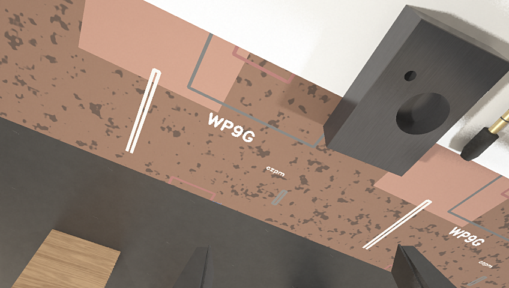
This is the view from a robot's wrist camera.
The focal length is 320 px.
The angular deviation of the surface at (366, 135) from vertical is 90°.
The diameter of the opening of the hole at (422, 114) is 34 millimeters.
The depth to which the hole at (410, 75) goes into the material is 8 millimeters.
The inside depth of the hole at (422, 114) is 16 millimeters.
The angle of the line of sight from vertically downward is 38°.
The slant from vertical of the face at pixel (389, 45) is 0°.
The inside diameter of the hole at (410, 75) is 7 millimeters.
